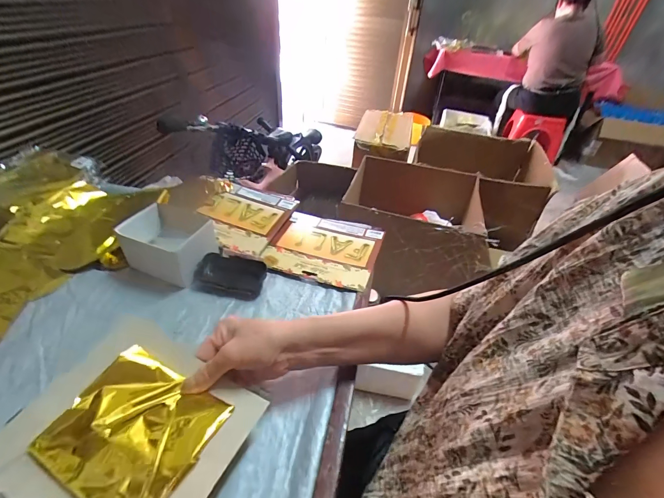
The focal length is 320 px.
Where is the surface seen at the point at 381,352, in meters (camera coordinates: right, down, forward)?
(0.059, 0.124, 0.385)

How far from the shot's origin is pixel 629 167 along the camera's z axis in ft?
4.207

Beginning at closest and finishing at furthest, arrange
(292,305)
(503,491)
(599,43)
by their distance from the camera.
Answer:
1. (503,491)
2. (292,305)
3. (599,43)

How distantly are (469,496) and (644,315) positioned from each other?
0.154 metres

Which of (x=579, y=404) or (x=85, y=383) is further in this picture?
(x=85, y=383)

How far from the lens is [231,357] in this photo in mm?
337

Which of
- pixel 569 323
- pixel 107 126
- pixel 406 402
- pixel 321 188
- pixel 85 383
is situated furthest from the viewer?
pixel 321 188

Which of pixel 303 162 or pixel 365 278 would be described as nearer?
pixel 365 278

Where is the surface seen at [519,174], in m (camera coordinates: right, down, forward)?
(1.008, -0.402, 1.731)

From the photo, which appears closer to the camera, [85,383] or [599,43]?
[85,383]

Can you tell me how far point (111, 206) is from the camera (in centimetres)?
67.1

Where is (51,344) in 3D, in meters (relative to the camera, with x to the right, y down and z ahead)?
(-0.369, 0.125, 0.426)

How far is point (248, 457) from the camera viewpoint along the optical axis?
1.128 ft

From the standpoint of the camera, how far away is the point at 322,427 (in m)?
0.355

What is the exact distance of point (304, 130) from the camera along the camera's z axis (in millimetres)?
2747

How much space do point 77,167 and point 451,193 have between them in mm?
1278

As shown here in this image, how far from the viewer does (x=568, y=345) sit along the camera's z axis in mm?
209

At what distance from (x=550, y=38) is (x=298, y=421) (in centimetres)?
271.2

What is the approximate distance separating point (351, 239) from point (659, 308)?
18.20 inches

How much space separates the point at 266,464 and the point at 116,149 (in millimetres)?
1097

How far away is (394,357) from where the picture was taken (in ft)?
1.282

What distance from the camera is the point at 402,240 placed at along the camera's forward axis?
100.4cm

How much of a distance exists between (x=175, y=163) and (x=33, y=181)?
0.518m
